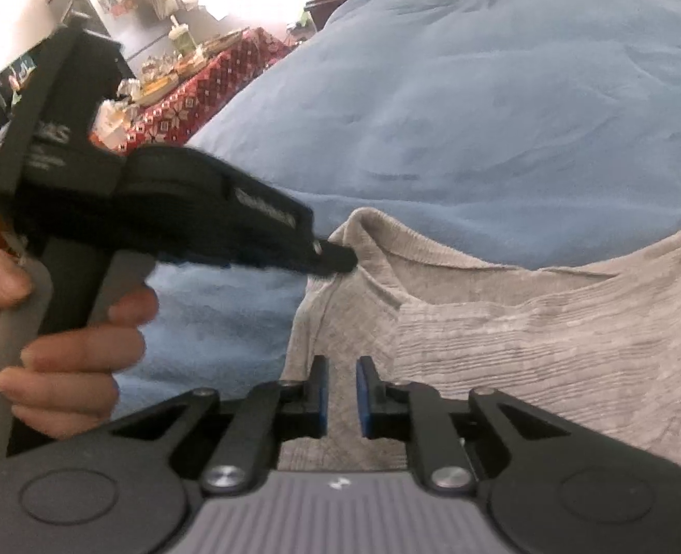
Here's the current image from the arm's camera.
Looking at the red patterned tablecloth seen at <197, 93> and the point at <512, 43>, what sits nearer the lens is the point at <512, 43>.
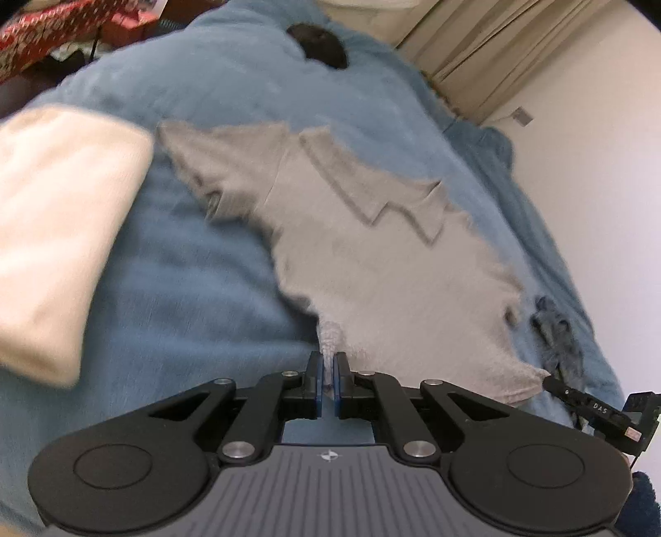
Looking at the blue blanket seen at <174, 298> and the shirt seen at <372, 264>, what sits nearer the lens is the blue blanket.
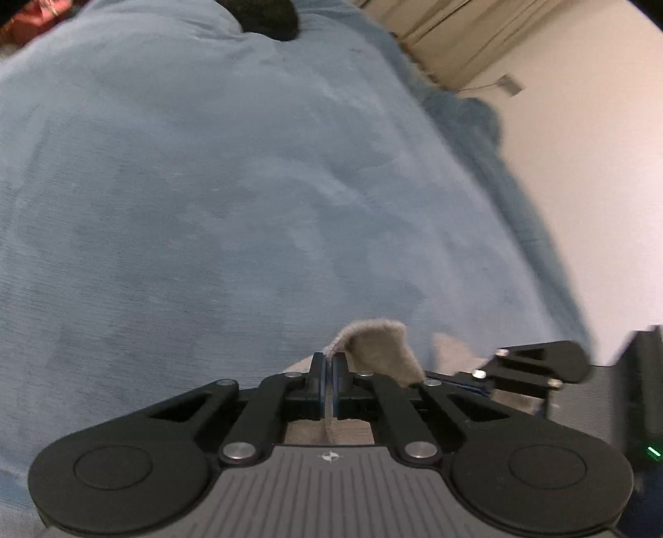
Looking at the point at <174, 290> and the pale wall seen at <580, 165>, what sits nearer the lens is the point at <174, 290>.
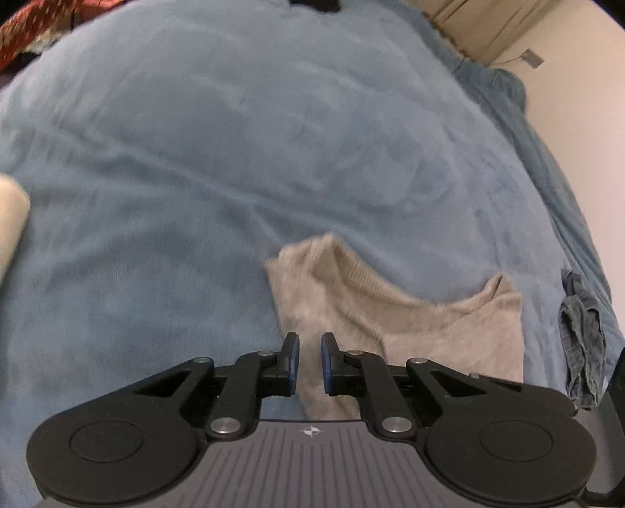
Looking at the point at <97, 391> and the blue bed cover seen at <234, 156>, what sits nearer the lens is the point at <97, 391>.
